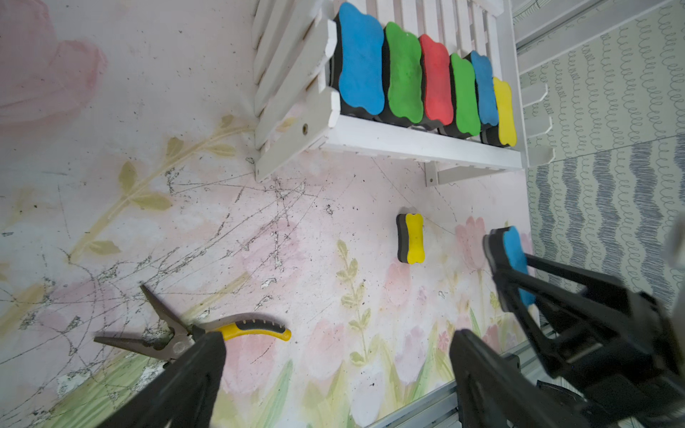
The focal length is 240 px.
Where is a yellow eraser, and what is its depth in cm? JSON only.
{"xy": [414, 239], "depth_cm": 36.0}
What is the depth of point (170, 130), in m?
0.234
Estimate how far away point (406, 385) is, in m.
0.354
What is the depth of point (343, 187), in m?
0.329
